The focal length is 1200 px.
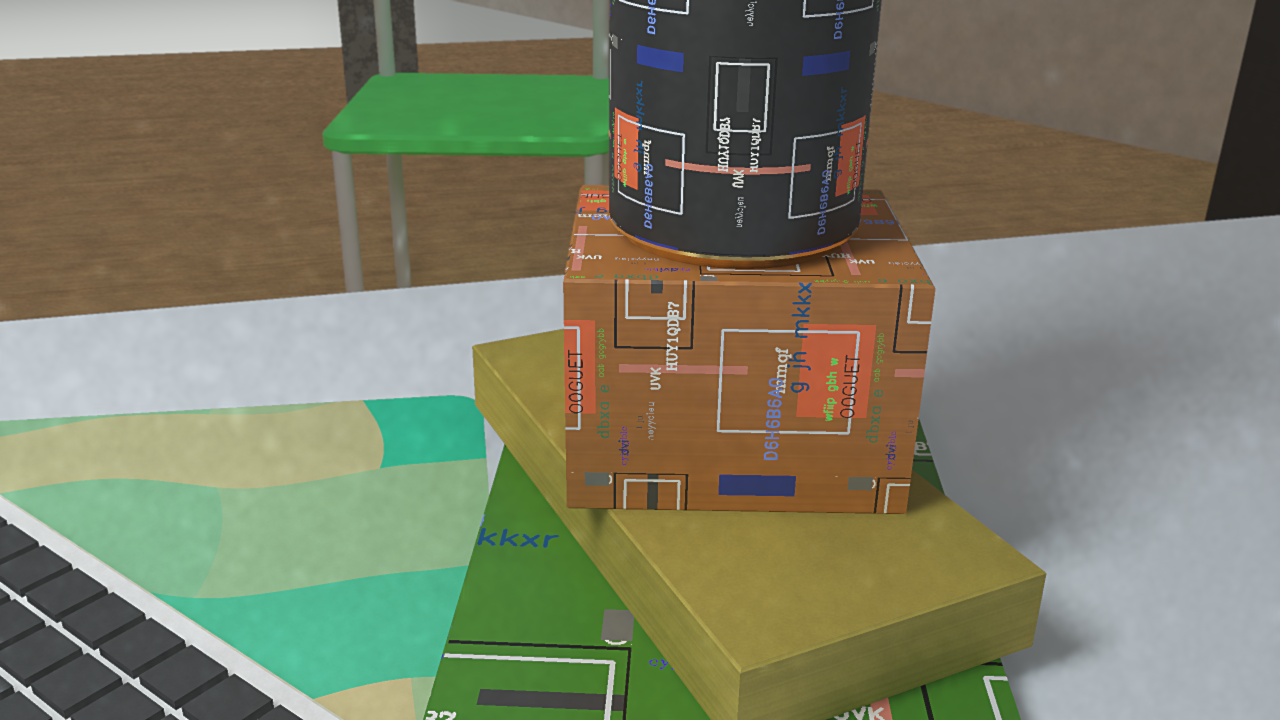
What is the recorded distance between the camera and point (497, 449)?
0.456 meters

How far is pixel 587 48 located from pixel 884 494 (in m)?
4.427

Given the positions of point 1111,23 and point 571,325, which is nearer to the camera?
point 571,325

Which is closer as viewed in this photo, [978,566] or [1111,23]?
[978,566]

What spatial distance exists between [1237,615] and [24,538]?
1.233 ft

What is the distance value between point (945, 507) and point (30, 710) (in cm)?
25.4

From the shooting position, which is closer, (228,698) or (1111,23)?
(228,698)

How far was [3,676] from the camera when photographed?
318 millimetres

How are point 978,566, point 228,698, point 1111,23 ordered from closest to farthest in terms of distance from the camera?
point 228,698, point 978,566, point 1111,23

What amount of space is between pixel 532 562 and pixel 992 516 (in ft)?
0.536

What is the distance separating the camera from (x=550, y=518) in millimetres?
396

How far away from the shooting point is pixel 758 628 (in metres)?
0.304

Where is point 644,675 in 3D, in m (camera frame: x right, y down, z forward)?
(0.001, 0.086, 0.327)

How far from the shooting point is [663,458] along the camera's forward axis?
344mm

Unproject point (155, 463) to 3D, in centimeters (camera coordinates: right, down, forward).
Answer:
(-17.9, 3.8, 44.3)

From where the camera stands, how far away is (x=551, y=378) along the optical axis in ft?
1.405

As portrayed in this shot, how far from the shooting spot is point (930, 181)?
313.1cm

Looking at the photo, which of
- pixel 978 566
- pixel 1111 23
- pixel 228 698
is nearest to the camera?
pixel 228 698

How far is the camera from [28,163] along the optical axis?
10.392ft

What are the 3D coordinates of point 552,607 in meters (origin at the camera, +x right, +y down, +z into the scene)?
(-0.026, 0.073, 0.354)

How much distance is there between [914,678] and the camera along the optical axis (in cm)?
32.1

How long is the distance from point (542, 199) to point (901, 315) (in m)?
2.679

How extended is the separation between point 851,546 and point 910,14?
12.428 feet
